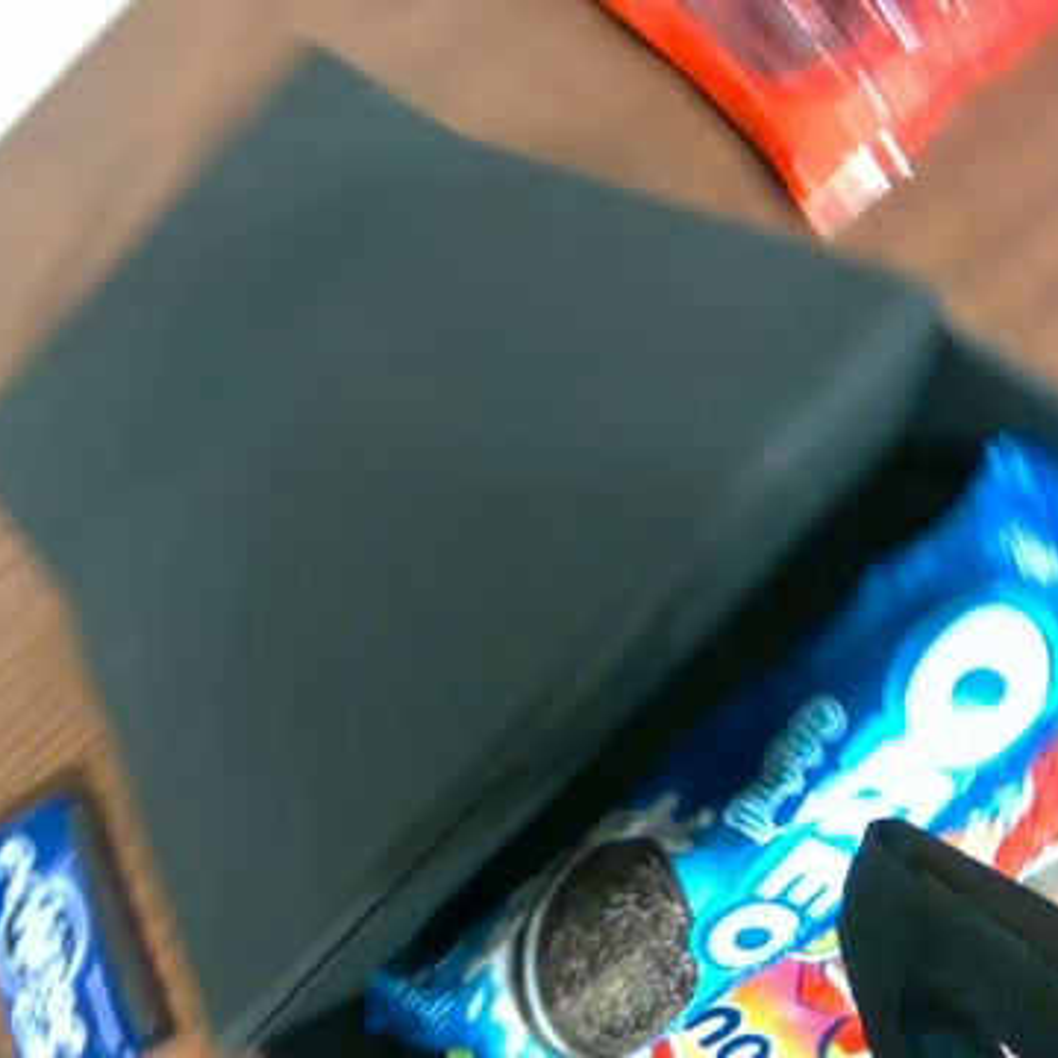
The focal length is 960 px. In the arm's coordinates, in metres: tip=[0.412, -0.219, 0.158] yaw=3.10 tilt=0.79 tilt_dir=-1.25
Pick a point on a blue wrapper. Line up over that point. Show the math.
Blue wrapper: at (57, 983)
Where the gripper would land: (579, 830)
Error right in the picture: about -0.150 m
Error up in the picture: about -0.044 m
Picture right, in the arm's axes = (cos(yaw), sin(yaw)) = (cos(3.10), sin(3.10)) = (-0.999, 0.042)
Picture up, in the arm's axes = (-sin(yaw), cos(yaw)) = (-0.042, -0.999)
Move = error right * picture right + error up * picture up = -0.150 * (-0.999, 0.042) + (-0.044) * (-0.042, -0.999) = (0.152, 0.038) m
New position = tip + move = (0.412, -0.219) + (0.152, 0.038) = (0.564, -0.181) m
Distance to move = sqrt(0.152^2 + 0.038^2) = 0.157 m
Lined up already (within 0.02 m)? 0.157 >= 0.02, so no
